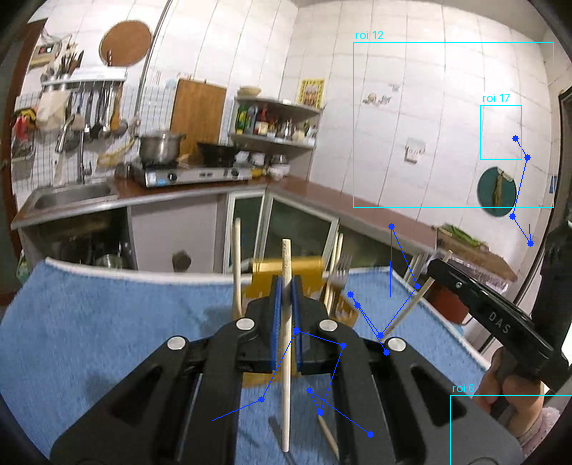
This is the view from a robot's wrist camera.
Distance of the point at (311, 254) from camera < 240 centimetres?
Yes.

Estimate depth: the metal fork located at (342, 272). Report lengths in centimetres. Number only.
32

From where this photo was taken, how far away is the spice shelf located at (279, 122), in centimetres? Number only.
175

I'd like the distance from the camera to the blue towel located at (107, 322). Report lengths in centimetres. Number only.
26

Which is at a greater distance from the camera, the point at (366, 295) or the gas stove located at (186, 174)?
gas stove located at (186, 174)

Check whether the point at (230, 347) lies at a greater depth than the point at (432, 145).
No.

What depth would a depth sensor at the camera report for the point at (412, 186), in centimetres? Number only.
141

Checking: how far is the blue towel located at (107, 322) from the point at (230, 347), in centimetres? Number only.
37

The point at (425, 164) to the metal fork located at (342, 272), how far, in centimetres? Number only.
145

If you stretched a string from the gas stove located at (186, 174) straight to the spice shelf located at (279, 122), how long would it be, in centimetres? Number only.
105

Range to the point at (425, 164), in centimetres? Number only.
131

